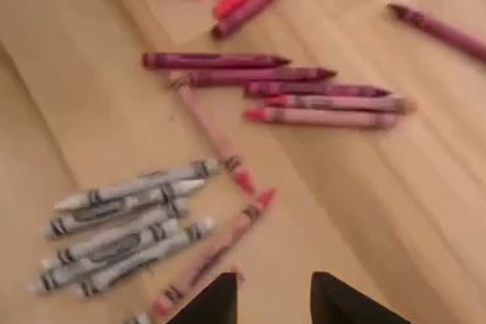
After a 500mm push forward along its pointing axis, is the end effector still shy of the pink-red crayon at (429, 25)?
nope

Is the pink crayon at (265, 114) on the gripper's line, within 10mm?
nope

How much should the hand move in the plane perpendicular to the gripper's axis to point right at the dark red crayon at (170, 61) in mm?
54mm to the left; 53mm up

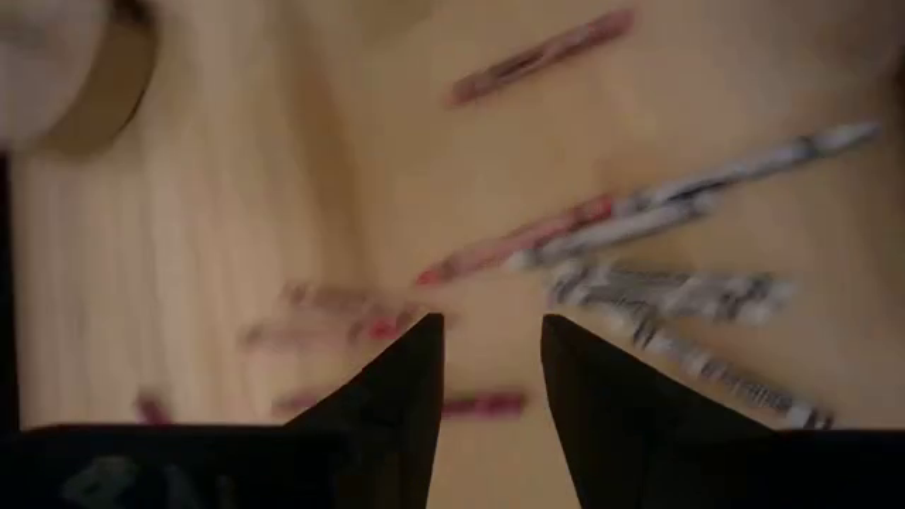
After a 40mm push forward along its pointing axis, is the end effector still shy of the crayon at (620, 231)?
yep

Is the crayon at (620, 231) on the gripper's line, within 30mm?
nope

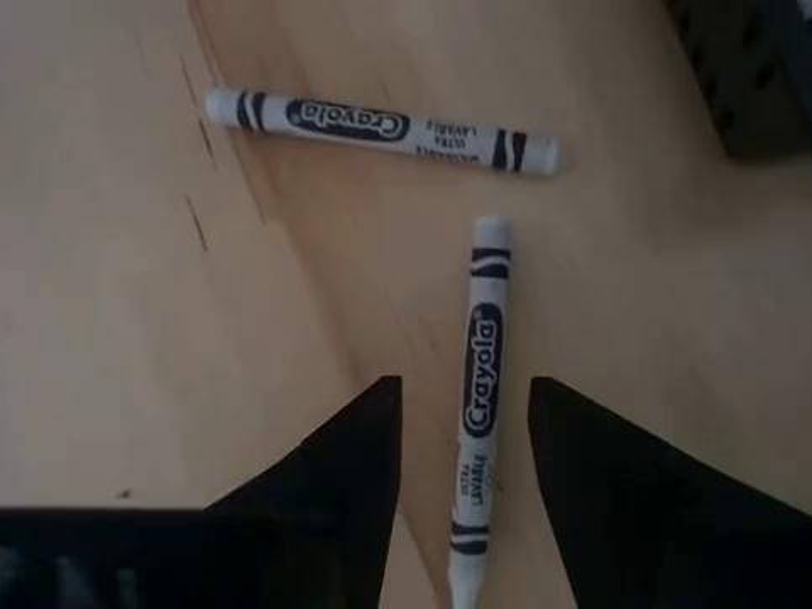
After a 50mm push forward along its pointing axis, is the end effector still shy of the white crayon at (498, 149)?
nope

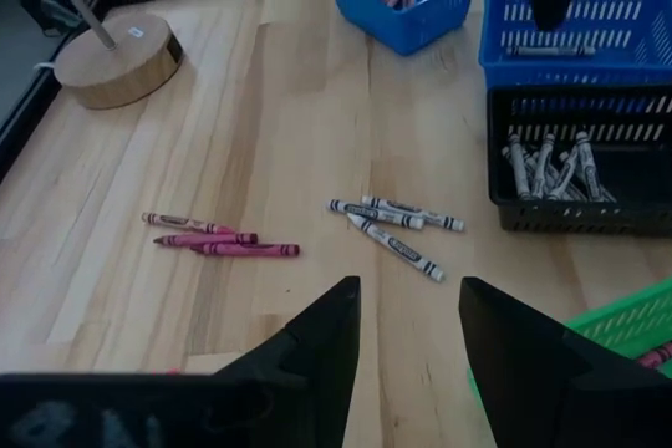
After a 200mm push forward along its pointing axis, is the end effector still shy of the maroon crayon at (657, 356)?
nope

